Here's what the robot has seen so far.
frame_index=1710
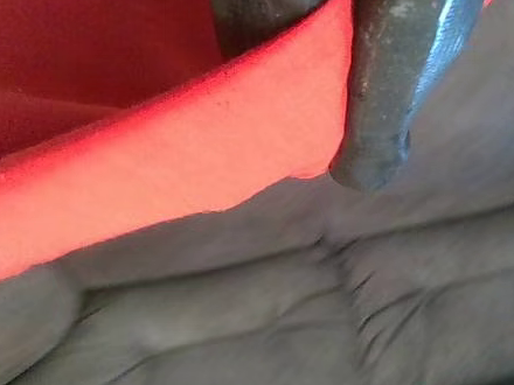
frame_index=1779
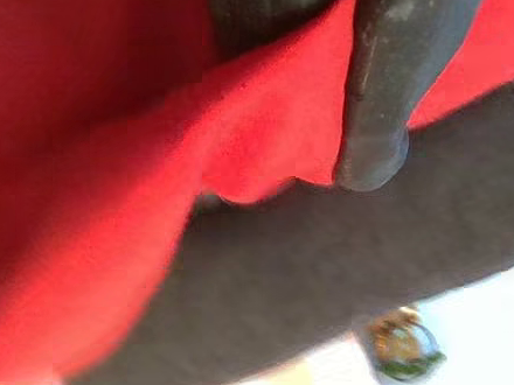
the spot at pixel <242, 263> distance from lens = 552 mm
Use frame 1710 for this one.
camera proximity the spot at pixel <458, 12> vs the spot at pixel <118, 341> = the spot at pixel <458, 12>
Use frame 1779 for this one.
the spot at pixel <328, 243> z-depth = 536 mm
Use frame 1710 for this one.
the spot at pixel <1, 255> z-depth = 72 mm
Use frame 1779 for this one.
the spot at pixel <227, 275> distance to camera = 553 mm
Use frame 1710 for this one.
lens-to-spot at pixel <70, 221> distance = 69 mm
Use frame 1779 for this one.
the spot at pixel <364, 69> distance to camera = 58 mm
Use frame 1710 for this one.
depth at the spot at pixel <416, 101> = 67 mm
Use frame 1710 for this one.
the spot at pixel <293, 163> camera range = 72 mm
